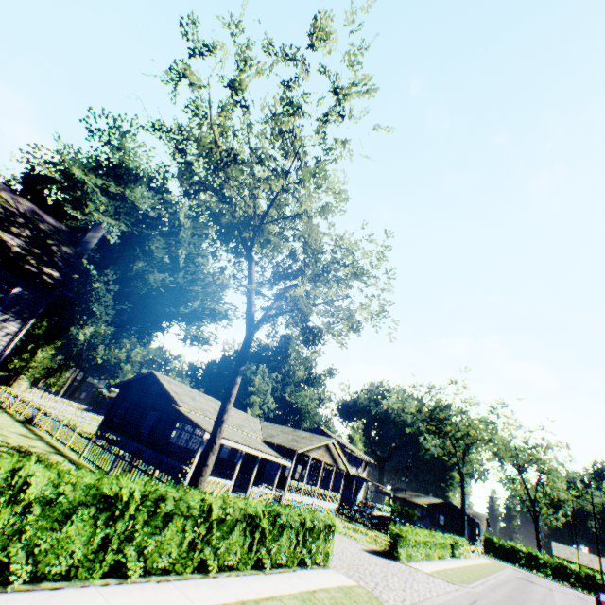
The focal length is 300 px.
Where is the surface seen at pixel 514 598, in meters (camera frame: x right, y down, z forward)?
(14.36, 20.05, 20.47)

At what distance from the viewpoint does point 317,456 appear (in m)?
29.7

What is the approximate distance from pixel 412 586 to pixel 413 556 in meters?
8.92

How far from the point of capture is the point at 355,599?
9.92 metres

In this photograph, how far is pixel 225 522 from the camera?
880 cm

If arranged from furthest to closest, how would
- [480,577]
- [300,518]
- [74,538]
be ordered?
[480,577] > [300,518] > [74,538]

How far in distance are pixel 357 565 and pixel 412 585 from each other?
261cm

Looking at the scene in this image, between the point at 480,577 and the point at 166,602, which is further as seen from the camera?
the point at 480,577

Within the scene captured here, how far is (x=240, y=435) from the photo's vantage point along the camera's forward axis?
25.7 meters

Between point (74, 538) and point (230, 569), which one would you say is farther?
point (230, 569)

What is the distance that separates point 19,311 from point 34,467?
1058 centimetres

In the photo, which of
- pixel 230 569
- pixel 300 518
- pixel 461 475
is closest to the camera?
pixel 230 569

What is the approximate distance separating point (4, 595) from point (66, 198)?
41.5m

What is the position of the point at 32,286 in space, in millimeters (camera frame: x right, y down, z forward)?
(-11815, -683, 13242)

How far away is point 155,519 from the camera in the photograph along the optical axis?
274 inches

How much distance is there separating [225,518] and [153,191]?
155ft

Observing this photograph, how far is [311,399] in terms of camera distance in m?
61.0

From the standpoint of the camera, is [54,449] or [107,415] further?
[107,415]

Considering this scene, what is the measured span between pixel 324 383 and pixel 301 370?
295 inches

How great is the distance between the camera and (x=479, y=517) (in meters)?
66.6

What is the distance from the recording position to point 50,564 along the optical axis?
5.50 meters

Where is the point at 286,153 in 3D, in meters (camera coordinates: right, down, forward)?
(-0.68, -6.49, 13.20)

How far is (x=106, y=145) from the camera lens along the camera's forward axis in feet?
126
